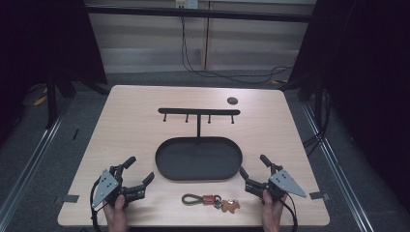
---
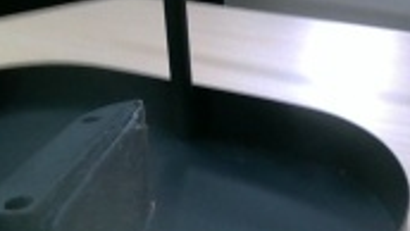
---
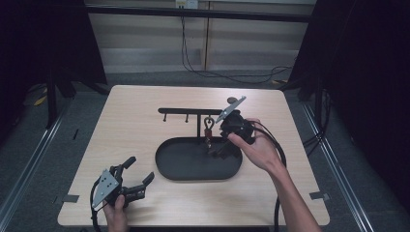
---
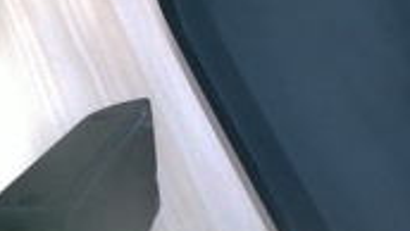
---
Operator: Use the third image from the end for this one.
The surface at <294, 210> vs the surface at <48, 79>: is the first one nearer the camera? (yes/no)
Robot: yes
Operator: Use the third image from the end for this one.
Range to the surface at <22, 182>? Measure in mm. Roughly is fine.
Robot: Roughly 80 millimetres from the viewpoint.
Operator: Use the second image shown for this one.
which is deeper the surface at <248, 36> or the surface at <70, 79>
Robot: The surface at <248, 36> is further away.
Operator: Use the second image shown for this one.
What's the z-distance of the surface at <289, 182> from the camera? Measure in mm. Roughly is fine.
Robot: About 250 millimetres from the camera.
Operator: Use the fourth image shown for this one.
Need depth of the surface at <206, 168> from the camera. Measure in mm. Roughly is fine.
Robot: Around 264 millimetres.
